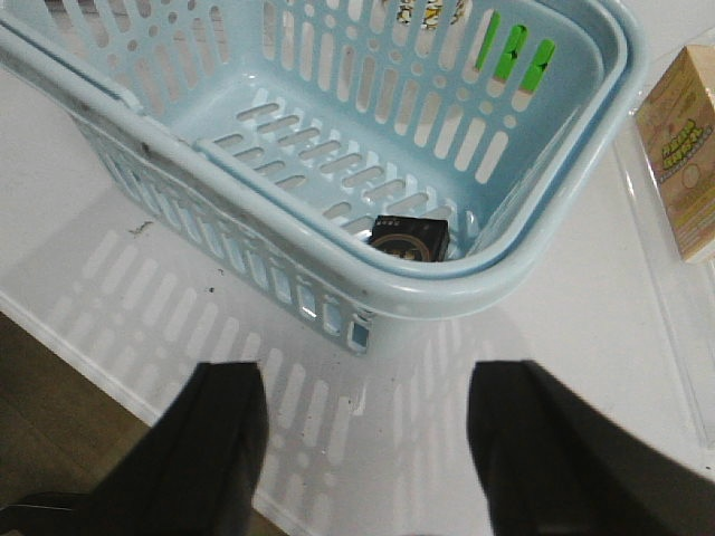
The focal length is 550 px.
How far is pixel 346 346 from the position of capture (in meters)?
0.37

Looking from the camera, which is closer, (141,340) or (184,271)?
(141,340)

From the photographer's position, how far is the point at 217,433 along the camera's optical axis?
0.09 metres

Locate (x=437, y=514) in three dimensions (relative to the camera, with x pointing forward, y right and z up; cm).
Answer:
(34.0, 5.1, -15.9)

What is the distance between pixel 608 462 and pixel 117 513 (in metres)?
0.07

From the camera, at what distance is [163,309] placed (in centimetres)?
38.6

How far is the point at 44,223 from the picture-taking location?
409 mm

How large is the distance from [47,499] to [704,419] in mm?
989

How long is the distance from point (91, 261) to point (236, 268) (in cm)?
10.9

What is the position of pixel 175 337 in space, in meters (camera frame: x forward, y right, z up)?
(0.377, -0.122, -0.057)

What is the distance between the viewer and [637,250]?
448mm

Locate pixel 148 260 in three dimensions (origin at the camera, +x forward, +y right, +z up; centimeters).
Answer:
(40.2, -15.0, -0.4)

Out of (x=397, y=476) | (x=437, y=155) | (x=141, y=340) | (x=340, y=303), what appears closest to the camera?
(x=340, y=303)

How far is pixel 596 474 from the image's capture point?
0.08 metres

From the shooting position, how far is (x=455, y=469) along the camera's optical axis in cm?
35.3

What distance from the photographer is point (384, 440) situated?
0.36 meters

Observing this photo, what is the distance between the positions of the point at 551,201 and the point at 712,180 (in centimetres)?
25.6

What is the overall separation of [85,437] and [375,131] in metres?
0.92

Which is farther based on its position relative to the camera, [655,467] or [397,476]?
[397,476]

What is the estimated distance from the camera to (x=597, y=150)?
24.4 cm

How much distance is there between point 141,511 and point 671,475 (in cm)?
7.0

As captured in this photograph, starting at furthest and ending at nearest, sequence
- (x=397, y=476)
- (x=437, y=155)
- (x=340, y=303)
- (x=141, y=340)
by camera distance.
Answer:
(x=437, y=155), (x=141, y=340), (x=397, y=476), (x=340, y=303)

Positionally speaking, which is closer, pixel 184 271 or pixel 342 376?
pixel 342 376
